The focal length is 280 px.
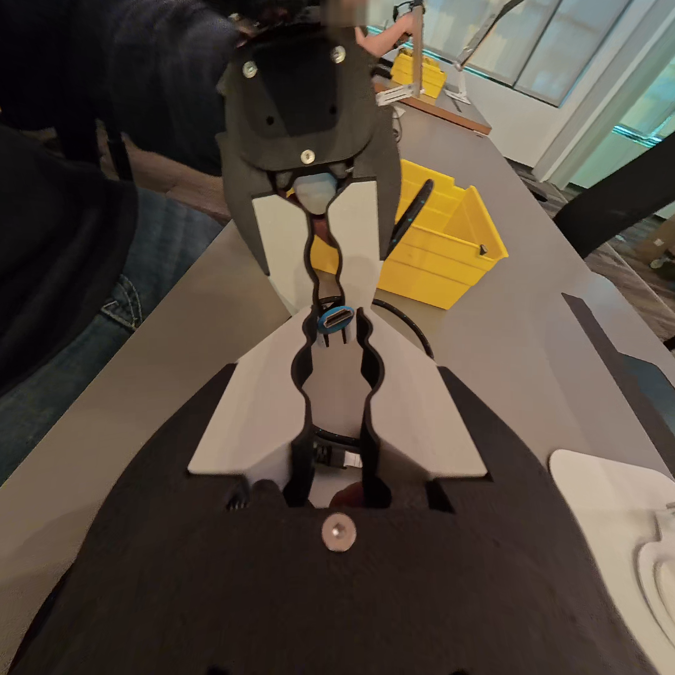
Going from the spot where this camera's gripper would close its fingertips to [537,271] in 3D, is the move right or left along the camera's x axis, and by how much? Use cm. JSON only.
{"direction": "right", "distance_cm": 39.3}

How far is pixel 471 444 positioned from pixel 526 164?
5.799 metres

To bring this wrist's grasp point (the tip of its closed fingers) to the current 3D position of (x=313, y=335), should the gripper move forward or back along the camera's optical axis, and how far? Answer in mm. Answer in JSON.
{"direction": "back", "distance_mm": 28}

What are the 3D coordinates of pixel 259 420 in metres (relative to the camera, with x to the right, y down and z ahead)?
(-0.021, 0.022, 0.075)

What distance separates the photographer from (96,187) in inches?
11.77

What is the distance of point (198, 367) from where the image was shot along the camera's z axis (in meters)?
0.245

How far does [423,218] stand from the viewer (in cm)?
48.7

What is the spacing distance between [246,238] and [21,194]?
0.218 meters

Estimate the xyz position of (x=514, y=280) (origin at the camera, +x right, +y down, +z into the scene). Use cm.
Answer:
(31.8, -10.2, 50.9)

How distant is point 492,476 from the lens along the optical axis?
63mm

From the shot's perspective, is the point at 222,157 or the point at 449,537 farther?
the point at 222,157

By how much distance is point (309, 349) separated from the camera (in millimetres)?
103

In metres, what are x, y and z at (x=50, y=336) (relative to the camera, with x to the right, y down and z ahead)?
(-0.233, 0.000, 0.230)

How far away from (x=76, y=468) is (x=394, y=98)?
1459mm

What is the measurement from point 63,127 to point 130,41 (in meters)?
0.206

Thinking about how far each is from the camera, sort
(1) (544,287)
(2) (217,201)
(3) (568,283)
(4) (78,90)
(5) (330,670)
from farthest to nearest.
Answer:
(2) (217,201)
(3) (568,283)
(1) (544,287)
(4) (78,90)
(5) (330,670)

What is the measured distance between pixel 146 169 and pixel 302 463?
7.357 feet

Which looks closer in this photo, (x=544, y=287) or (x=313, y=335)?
(x=313, y=335)

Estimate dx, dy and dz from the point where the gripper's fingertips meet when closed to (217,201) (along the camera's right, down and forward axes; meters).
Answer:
(-0.726, -0.809, 1.560)

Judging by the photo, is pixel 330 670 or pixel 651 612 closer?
pixel 330 670

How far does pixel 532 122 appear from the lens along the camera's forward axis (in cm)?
396.0

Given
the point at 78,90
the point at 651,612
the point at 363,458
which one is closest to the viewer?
the point at 363,458

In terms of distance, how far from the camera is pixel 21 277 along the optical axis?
21.4cm

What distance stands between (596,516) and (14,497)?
433mm

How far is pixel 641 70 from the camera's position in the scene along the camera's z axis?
326.3 centimetres

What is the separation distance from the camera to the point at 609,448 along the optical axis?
1.026 ft

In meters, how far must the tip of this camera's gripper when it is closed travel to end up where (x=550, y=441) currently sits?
0.293
